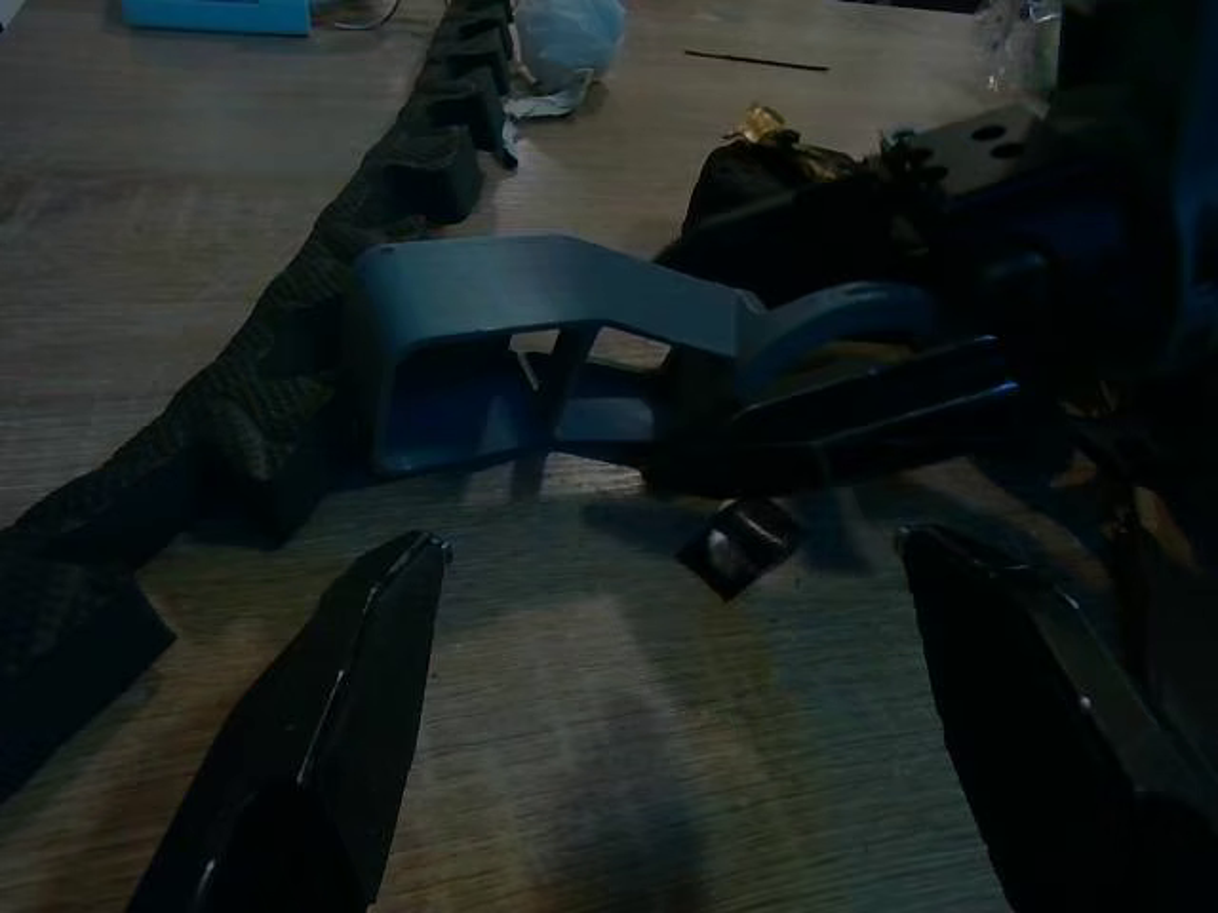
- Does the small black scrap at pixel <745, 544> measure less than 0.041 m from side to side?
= yes
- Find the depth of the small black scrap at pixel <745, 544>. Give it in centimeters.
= 18.1
